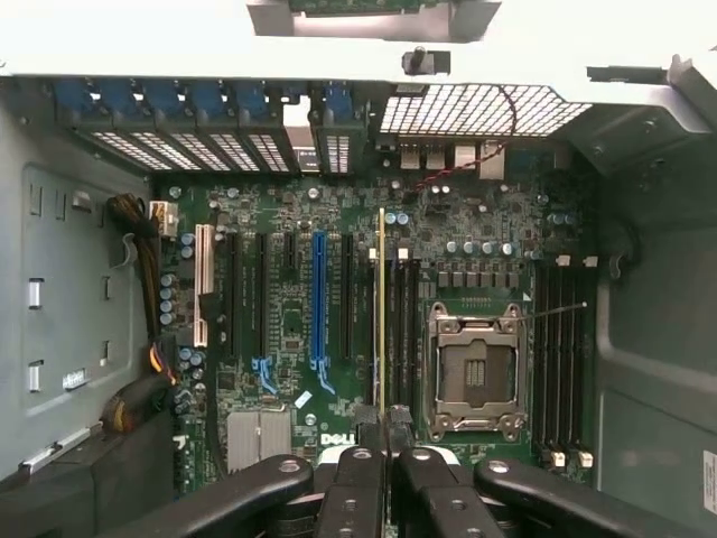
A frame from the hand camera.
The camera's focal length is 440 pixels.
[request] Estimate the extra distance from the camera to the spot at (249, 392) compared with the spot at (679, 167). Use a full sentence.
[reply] Along the viewing axis, the spot at (249, 392) lies beyond the spot at (679, 167) by 0.079 m.
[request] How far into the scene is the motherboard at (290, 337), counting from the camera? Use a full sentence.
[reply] The motherboard at (290, 337) appears at a camera distance of 0.322 m.
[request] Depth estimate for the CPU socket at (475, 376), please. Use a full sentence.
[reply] The camera is separated from the CPU socket at (475, 376) by 0.324 m.
